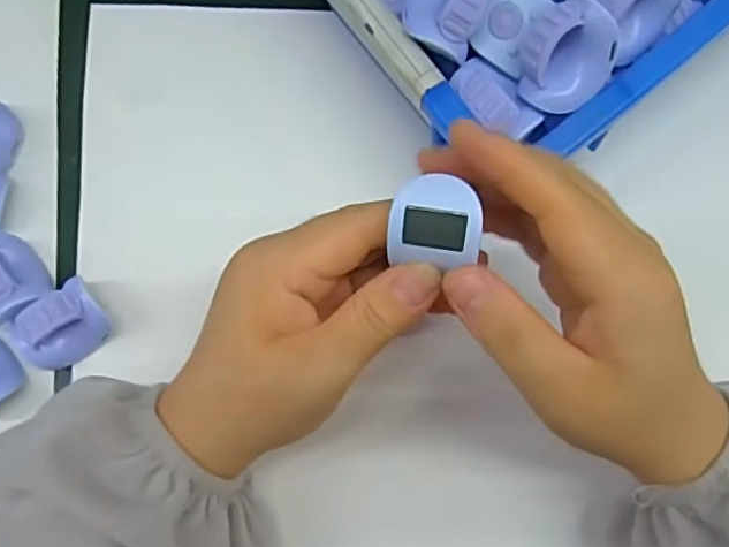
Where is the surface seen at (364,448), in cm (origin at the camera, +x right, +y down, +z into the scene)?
(0.1, 8.7, 30.3)

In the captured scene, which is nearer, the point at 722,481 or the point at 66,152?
the point at 722,481

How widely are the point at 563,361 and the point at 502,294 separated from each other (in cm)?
2.9

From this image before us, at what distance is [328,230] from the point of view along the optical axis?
225 mm

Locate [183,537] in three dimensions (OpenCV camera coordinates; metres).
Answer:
(-0.063, 0.094, 0.219)

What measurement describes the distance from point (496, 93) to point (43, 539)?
239mm

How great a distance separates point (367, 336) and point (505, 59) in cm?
13.4

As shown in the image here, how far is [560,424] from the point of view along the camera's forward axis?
206 mm

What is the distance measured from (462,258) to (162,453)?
0.127 meters

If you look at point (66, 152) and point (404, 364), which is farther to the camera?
point (66, 152)

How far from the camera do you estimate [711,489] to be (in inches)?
8.24

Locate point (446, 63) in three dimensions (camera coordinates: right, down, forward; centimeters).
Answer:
(3.6, -8.4, 27.9)

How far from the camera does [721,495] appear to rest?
0.678 ft

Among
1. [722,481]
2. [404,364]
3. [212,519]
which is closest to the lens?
[722,481]

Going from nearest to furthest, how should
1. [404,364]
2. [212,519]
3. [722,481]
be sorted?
[722,481]
[212,519]
[404,364]

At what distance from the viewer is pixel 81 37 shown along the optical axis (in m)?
0.348

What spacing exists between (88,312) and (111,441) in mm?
85

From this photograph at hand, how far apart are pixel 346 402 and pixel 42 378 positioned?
14.2 centimetres

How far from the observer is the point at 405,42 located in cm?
27.2

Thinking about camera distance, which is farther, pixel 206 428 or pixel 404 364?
pixel 404 364

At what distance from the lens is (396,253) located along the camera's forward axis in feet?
0.717

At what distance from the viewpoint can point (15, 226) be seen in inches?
12.62

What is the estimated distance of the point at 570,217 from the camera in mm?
198
